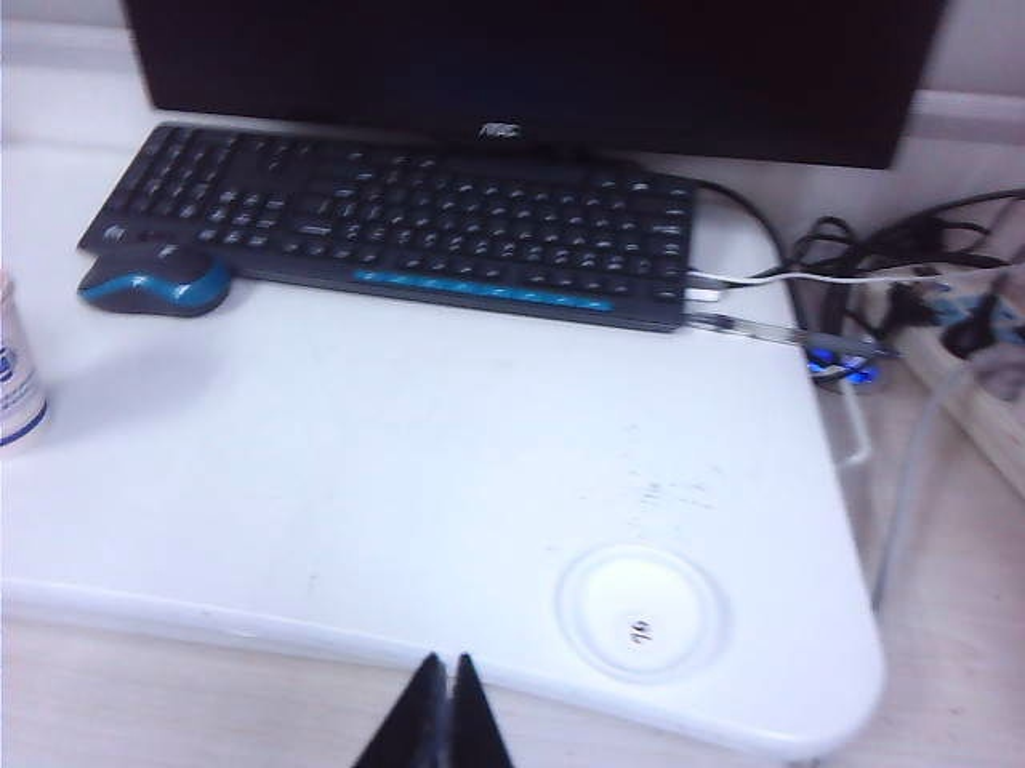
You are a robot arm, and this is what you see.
- The blue mouse at (x=154, y=284) to the flat white disc at (x=641, y=610), how far?
- distance from the blue mouse to the flat white disc is roughly 0.364 metres
- Measure the width of the flat white disc from the image.
- The estimated width of the flat white disc is 0.076 metres.
- Distance of the cup from the lens?
- The cup sits 0.378 metres from the camera.
- How far from the camera would you say the blue mouse is?
- The camera is separated from the blue mouse by 0.472 metres.
- Report the depth value at the flat white disc.
- Seen from the camera, the flat white disc lies at a depth of 0.326 metres.
